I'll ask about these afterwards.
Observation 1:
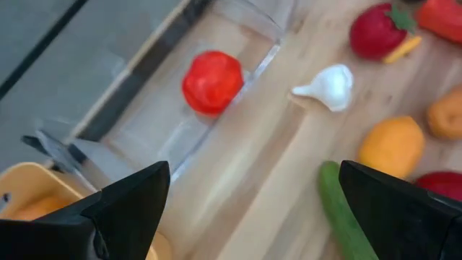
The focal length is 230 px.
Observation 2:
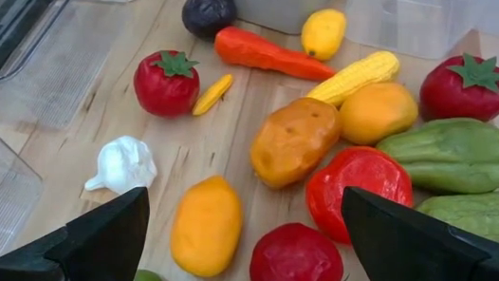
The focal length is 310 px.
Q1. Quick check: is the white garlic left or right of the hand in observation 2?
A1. left

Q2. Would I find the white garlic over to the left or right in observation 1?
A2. right

